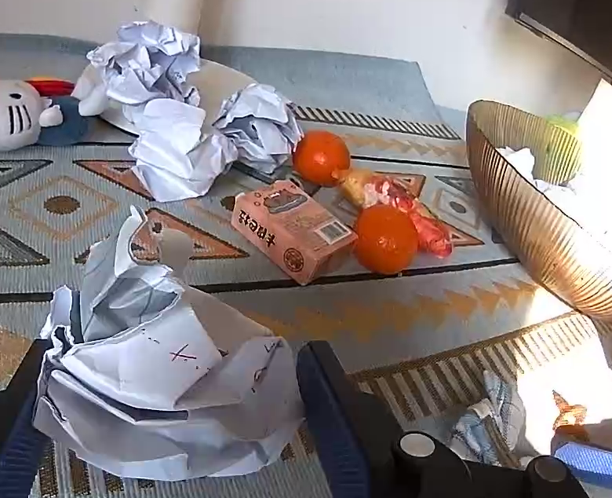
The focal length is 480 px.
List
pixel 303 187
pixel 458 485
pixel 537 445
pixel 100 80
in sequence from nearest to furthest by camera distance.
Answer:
1. pixel 458 485
2. pixel 537 445
3. pixel 100 80
4. pixel 303 187

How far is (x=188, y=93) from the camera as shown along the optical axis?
0.934ft

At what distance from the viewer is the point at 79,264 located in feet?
0.66

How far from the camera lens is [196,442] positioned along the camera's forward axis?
10.0 centimetres

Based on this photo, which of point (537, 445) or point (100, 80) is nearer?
point (537, 445)

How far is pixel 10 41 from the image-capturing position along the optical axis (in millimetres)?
341

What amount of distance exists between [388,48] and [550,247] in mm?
349

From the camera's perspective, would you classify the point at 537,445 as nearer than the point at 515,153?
Yes

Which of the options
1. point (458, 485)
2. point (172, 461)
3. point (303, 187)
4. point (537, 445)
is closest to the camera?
point (458, 485)

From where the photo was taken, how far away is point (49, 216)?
215 mm

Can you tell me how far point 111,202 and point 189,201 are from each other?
0.04 meters

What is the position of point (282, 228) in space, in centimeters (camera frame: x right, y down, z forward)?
(-1.2, -1.0, 24.3)

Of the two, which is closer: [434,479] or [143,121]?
[434,479]

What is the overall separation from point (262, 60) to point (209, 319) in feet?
1.37

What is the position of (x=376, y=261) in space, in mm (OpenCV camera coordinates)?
(39, 7, 265)

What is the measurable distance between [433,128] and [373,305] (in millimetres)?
341

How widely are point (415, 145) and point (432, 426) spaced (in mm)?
320

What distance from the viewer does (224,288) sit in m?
0.22

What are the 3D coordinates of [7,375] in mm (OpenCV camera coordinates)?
(-105, 48, 145)

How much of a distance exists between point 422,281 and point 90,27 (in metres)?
0.35

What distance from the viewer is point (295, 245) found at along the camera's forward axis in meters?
0.24

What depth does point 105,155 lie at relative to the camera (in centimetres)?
27.3

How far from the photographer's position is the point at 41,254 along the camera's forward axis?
196mm
